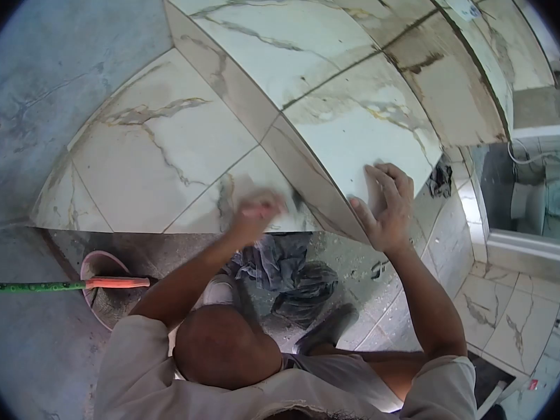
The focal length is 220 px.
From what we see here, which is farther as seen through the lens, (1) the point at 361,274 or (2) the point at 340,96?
(1) the point at 361,274

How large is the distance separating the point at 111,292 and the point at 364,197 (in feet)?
2.373

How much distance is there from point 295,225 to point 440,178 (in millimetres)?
728

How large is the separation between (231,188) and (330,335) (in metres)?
0.564

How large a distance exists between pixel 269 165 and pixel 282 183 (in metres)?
0.049

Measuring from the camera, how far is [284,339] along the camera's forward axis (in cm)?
64.5

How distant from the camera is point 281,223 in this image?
49.1 centimetres

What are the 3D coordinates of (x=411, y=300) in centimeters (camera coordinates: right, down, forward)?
(22.5, 15.2, 29.2)

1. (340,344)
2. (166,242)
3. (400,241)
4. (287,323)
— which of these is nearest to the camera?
(400,241)

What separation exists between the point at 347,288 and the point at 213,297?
445mm

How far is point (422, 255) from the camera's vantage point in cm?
77.7

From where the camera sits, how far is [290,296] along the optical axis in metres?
0.586

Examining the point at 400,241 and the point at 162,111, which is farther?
the point at 162,111

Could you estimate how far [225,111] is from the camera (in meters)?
0.443

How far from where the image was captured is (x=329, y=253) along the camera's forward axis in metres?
0.653

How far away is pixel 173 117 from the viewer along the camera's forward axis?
1.368ft

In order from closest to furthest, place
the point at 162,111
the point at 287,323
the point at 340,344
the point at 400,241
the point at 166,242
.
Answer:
1. the point at 400,241
2. the point at 162,111
3. the point at 166,242
4. the point at 287,323
5. the point at 340,344

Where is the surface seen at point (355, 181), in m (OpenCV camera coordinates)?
(0.114, -0.044, 0.313)

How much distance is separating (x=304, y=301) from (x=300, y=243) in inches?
7.26

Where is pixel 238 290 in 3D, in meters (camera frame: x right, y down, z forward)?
(-0.119, 0.229, 0.573)

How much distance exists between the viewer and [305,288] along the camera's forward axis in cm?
58.4

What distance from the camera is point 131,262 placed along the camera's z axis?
51.1cm

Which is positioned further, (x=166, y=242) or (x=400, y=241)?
(x=166, y=242)
